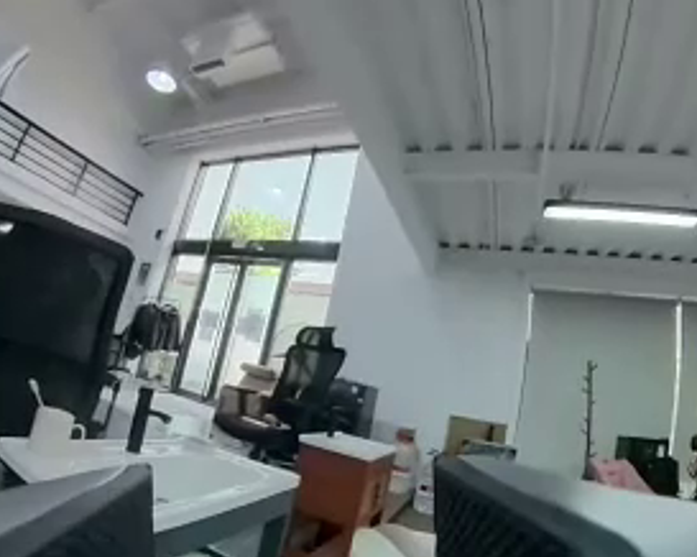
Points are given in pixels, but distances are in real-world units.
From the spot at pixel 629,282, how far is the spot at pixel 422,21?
363.0 centimetres or so.
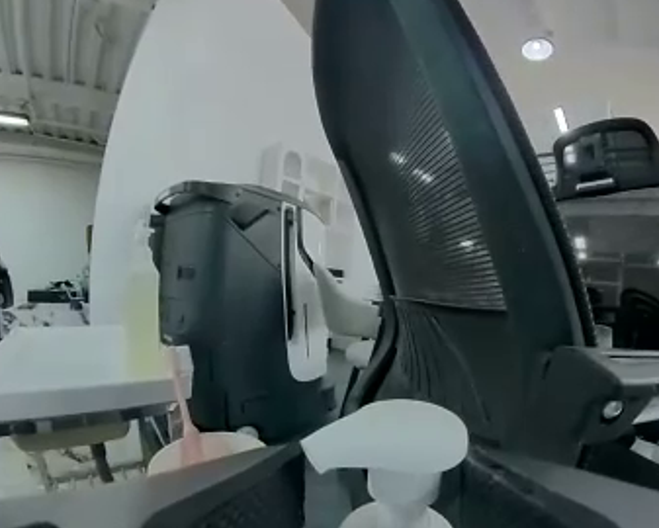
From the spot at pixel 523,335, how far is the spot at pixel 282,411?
118.6 centimetres or so.
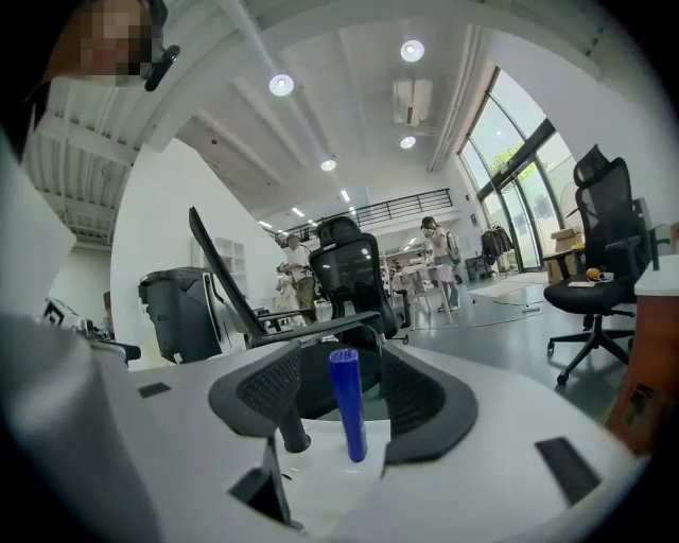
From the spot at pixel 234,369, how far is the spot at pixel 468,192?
611.4 centimetres or so.
